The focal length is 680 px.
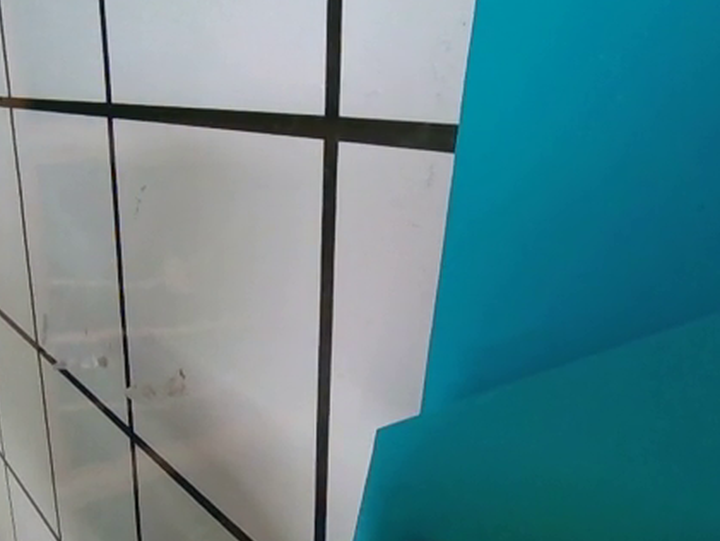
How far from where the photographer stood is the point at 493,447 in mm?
79

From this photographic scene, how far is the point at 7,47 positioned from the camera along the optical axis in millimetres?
258

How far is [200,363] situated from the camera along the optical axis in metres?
0.17

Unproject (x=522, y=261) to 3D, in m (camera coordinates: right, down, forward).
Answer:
(0.020, -0.001, 0.084)

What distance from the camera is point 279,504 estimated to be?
0.15 metres

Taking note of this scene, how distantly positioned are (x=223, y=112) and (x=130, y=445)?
0.12m

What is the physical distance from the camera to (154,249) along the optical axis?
0.18 m

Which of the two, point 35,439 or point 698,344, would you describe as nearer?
point 698,344

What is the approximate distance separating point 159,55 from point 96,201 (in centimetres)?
6.4

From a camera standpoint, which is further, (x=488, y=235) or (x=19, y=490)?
(x=19, y=490)

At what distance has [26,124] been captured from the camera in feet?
0.83

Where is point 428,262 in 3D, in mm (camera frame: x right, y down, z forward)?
(10, -1, 104)

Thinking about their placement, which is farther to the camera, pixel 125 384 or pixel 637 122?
pixel 125 384

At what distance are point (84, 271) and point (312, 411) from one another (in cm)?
12.8

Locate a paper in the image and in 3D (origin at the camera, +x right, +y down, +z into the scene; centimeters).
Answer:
(666, 259), at (3.2, -0.1, 7.1)

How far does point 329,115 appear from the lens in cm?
11.9

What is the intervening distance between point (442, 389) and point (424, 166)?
0.03 metres

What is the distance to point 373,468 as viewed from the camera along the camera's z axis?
9.1cm
